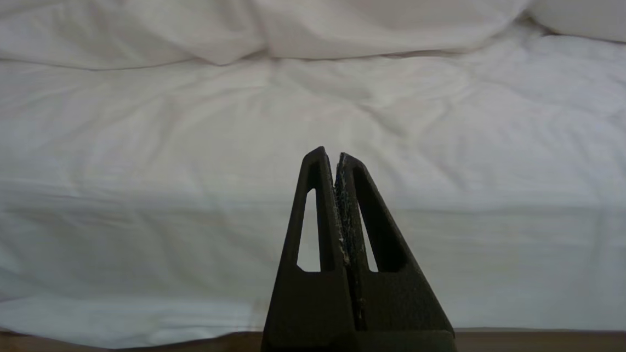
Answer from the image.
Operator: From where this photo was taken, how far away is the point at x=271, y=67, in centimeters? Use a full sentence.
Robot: The point at x=271, y=67 has a depth from the camera of 55.1 cm.
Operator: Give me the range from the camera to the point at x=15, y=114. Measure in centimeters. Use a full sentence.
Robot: Seen from the camera, the point at x=15, y=114 lies at a depth of 44.7 cm.
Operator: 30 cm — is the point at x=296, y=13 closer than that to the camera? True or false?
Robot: false
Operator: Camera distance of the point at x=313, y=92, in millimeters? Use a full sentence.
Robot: The point at x=313, y=92 has a depth from the camera of 486 mm.
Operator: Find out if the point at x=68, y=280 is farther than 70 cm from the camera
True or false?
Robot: false
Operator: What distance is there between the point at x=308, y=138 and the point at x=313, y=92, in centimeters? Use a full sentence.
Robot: Measured point to point, the point at x=308, y=138 and the point at x=313, y=92 are 9.9 cm apart.
